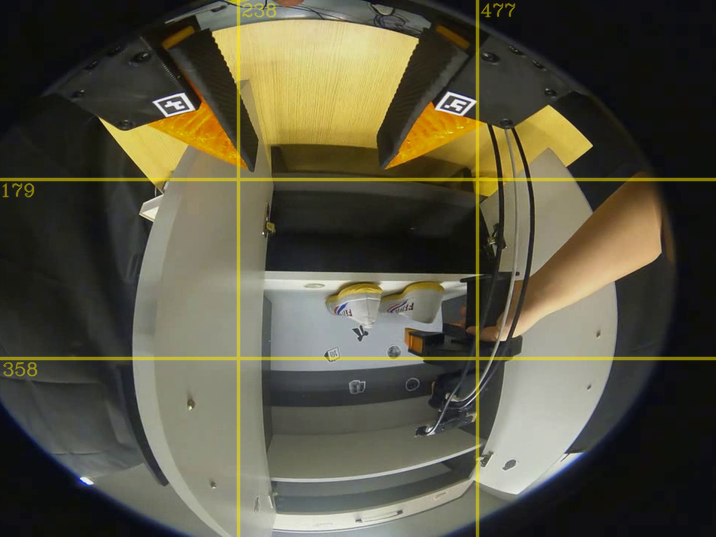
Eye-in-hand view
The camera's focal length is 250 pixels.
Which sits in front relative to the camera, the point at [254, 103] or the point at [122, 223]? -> The point at [254, 103]
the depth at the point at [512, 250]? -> ~0.408 meters
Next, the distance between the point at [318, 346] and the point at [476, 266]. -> ~0.447 meters
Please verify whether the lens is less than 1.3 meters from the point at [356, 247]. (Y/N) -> Y
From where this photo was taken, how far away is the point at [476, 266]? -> ~0.523 meters
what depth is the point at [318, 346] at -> ~0.573 meters
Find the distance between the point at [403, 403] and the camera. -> ~0.565 meters
